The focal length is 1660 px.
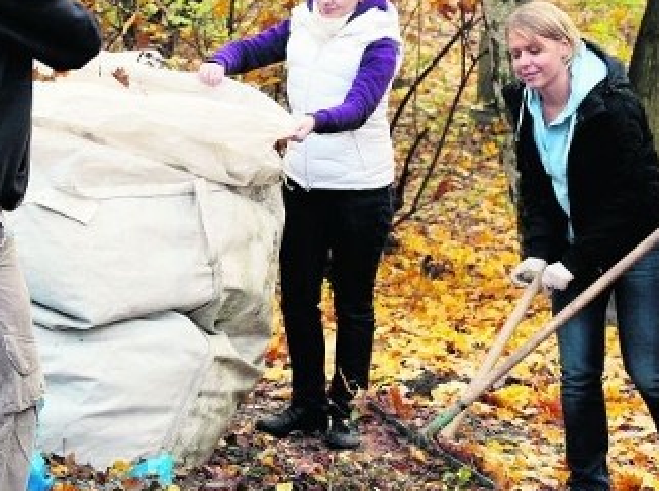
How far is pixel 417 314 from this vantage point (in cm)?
892

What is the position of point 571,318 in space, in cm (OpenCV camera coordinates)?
(76, 23, 526)

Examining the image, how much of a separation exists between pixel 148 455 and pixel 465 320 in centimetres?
385

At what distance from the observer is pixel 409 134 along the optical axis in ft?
41.2

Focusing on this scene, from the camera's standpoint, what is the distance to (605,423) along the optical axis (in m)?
5.50

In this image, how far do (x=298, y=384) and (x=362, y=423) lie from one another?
0.27 m

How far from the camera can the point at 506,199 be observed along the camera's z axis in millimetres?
12318

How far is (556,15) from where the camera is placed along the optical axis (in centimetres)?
503

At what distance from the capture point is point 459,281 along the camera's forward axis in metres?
9.61

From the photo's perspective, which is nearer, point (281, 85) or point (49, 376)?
point (49, 376)

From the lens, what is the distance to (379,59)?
223 inches

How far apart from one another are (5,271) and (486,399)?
3637 millimetres

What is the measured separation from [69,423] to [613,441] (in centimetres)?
261

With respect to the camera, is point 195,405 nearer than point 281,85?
Yes

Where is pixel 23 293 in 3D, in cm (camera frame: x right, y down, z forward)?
(-75, 12, 405)

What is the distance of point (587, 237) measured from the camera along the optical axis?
5.17 metres

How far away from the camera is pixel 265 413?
6578 mm

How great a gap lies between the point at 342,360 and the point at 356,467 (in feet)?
2.23

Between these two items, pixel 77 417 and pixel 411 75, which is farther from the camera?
pixel 411 75

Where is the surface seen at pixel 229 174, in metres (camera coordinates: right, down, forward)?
(-0.33, -0.23, 5.43)

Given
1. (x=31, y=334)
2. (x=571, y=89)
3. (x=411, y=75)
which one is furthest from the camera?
(x=411, y=75)

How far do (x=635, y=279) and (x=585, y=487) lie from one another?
0.79m

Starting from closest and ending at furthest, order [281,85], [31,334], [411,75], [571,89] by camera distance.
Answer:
[31,334] < [571,89] < [281,85] < [411,75]
